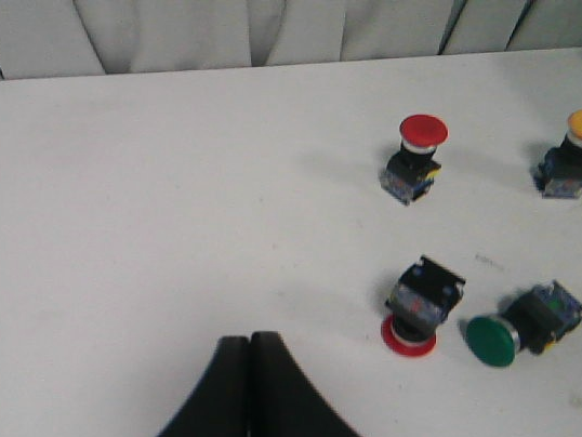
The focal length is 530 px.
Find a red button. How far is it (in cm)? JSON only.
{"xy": [423, 130], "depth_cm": 42.4}
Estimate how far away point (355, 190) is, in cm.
49.8
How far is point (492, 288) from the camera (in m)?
0.430
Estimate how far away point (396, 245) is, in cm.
45.9
